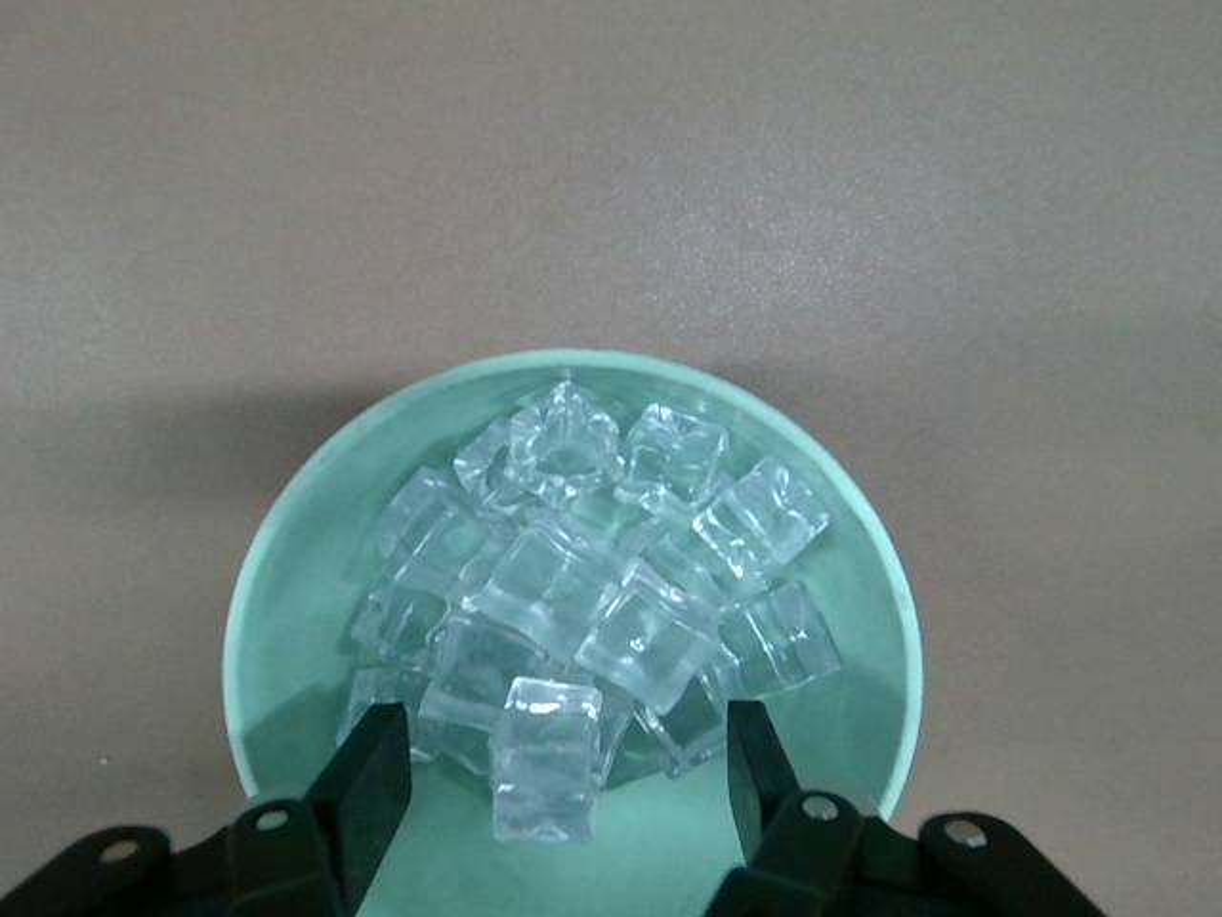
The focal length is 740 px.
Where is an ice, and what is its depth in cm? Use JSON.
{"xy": [545, 736], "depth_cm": 16.4}
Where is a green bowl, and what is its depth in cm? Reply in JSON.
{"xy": [663, 845], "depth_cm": 16.8}
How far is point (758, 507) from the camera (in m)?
0.154
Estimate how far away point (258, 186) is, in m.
0.177
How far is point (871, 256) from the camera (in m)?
0.181
